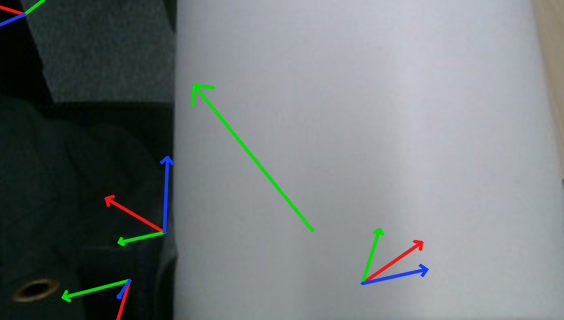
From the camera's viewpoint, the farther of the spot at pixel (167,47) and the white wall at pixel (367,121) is the spot at pixel (167,47).
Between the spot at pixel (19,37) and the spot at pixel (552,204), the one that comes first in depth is the spot at pixel (552,204).
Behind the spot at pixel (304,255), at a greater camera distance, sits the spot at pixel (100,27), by 109.7 centimeters.
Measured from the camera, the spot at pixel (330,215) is 6.1 centimeters away.
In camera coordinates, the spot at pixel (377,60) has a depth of 6.3 centimeters.
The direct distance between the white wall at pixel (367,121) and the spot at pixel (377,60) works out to 0.9 centimeters.
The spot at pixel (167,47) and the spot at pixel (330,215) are 113.9 centimeters apart.
